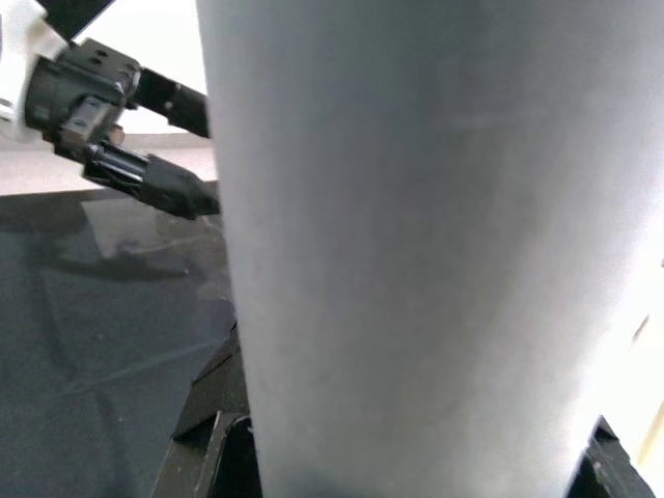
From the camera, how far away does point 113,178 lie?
228mm

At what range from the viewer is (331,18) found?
0.120ft

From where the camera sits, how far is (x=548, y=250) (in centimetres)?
4.2

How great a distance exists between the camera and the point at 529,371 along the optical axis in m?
0.048

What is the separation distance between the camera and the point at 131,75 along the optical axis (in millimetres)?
225

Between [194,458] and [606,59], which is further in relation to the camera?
[194,458]

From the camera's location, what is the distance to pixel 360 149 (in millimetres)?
40

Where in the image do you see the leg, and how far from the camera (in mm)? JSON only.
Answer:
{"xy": [414, 249], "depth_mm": 42}

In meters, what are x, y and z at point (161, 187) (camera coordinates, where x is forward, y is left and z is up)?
(0.247, 0.103, 0.033)

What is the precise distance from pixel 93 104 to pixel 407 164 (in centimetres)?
21.3

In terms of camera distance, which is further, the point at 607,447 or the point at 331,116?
the point at 607,447

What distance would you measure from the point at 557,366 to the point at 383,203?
2.9 cm

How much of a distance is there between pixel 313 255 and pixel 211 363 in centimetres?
4.5

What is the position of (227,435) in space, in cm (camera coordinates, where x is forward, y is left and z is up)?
(6.2, 1.6, -2.8)

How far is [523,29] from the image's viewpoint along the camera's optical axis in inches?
1.38

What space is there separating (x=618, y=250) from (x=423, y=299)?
2.2 cm

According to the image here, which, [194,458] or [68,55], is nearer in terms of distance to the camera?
[194,458]

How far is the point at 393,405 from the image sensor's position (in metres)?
0.050
